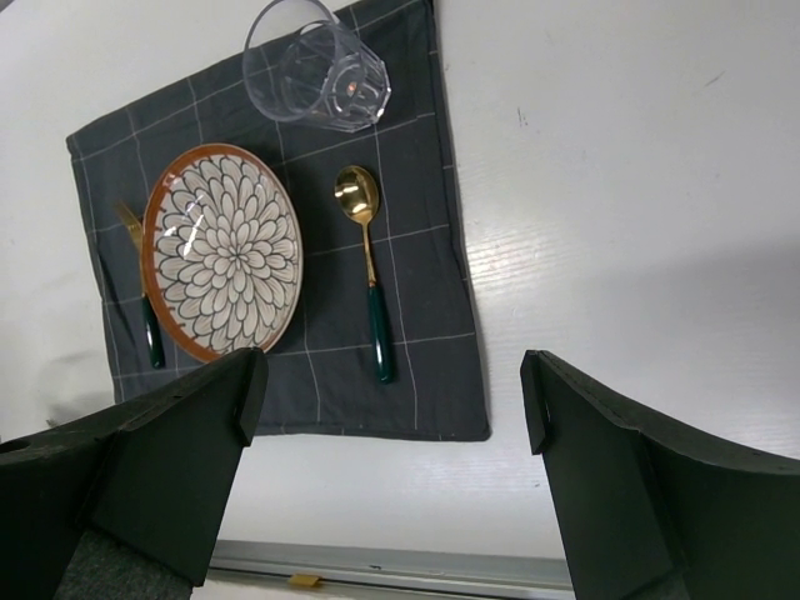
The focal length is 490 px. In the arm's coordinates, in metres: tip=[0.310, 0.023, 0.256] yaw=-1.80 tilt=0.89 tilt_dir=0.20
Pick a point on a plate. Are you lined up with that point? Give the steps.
Plate: pixel (223, 249)
Where the gripper would land, going straight down: (552, 298)
Offset right in the image ≈ -0.318 m
Offset up in the image ≈ 0.035 m
Image right, in the arm's axes = (cos(yaw), sin(yaw)) = (cos(-1.80), sin(-1.80)) = (-0.227, -0.974)
Image up, in the arm's axes = (-sin(yaw), cos(yaw)) = (0.974, -0.227)
Move = offset right × image right + offset up × image up = -0.318 × (-0.227, -0.974) + 0.035 × (0.974, -0.227) = (0.106, 0.302) m
New position = tip + move = (0.310, 0.023) + (0.106, 0.302) = (0.416, 0.325) m
Length of the move = √(0.106² + 0.302²) = 0.320 m
Lined up (within 0.02 m)? 0.320 ≥ 0.02, so no
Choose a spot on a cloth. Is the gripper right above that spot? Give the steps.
Cloth: pixel (323, 390)
Where the gripper would land, going straight down: (552, 298)
Offset right in the image ≈ -0.200 m
Offset up in the image ≈ -0.094 m
Image right, in the arm's axes = (cos(yaw), sin(yaw)) = (cos(-1.80), sin(-1.80)) = (-0.227, -0.974)
Image up, in the arm's axes = (-sin(yaw), cos(yaw)) = (0.974, -0.227)
Move = offset right × image right + offset up × image up = -0.200 × (-0.227, -0.974) + (-0.094) × (0.974, -0.227) = (-0.046, 0.216) m
New position = tip + move = (0.310, 0.023) + (-0.046, 0.216) = (0.264, 0.239) m
Length of the move = √((-0.046)² + 0.216²) = 0.221 m
Lined up (within 0.02 m)? 0.221 ≥ 0.02, so no
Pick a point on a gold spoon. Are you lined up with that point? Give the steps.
Gold spoon: pixel (356, 194)
Where the gripper would land, going straight down: (552, 298)
Offset right in the image ≈ -0.155 m
Offset up in the image ≈ 0.080 m
Image right, in the arm's axes = (cos(yaw), sin(yaw)) = (cos(-1.80), sin(-1.80)) = (-0.227, -0.974)
Image up, in the arm's axes = (-sin(yaw), cos(yaw)) = (0.974, -0.227)
Move = offset right × image right + offset up × image up = -0.155 × (-0.227, -0.974) + 0.080 × (0.974, -0.227) = (0.113, 0.133) m
New position = tip + move = (0.310, 0.023) + (0.113, 0.133) = (0.423, 0.156) m
Length of the move = √(0.113² + 0.133²) = 0.175 m
Lined up (within 0.02 m)? 0.175 ≥ 0.02, so no
